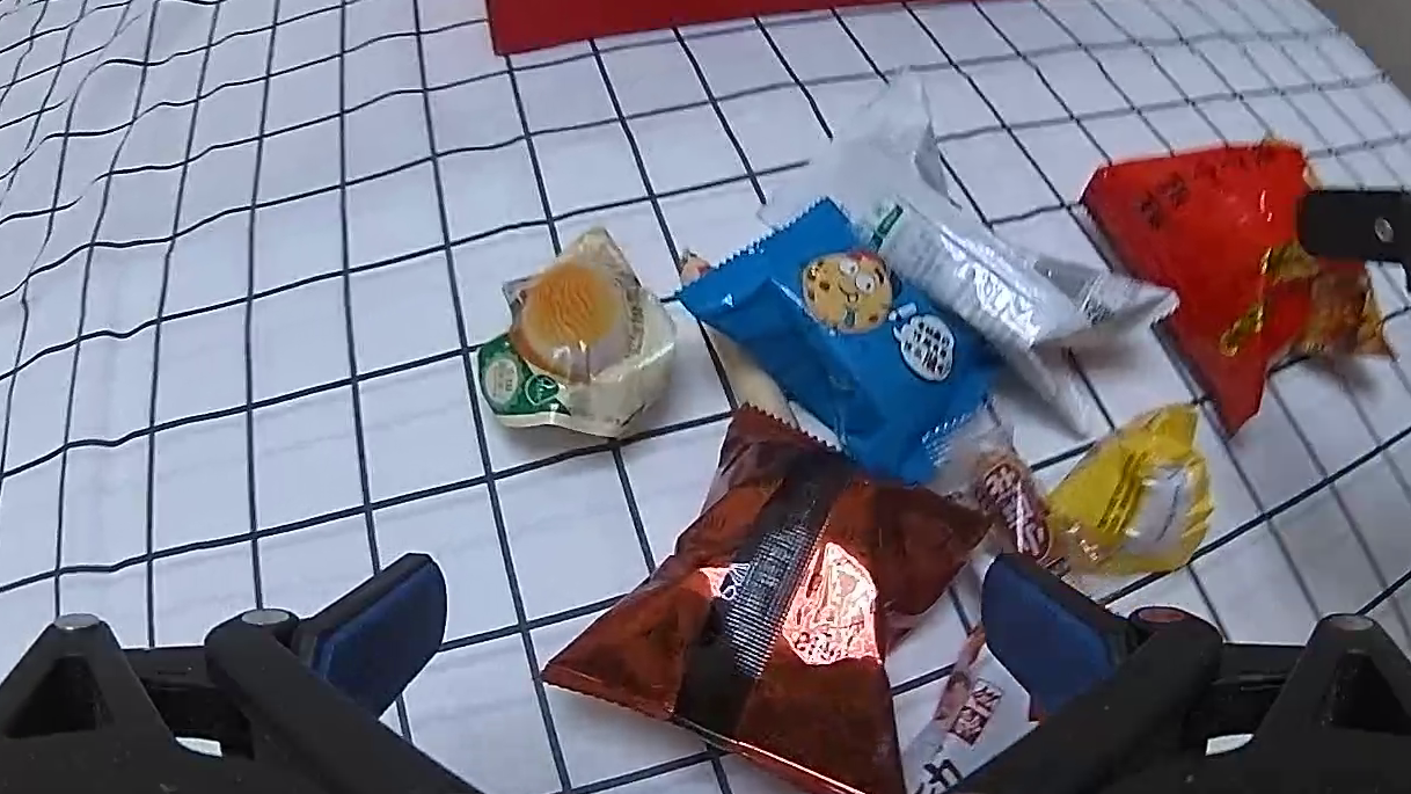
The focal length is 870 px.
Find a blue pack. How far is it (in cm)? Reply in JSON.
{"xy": [850, 339], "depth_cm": 23.2}
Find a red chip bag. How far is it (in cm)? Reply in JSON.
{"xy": [1204, 223], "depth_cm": 25.5}
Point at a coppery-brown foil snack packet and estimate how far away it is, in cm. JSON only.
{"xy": [760, 636], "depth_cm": 17.8}
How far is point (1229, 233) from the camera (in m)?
0.247
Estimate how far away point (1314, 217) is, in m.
0.191
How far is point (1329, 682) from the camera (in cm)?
7.0
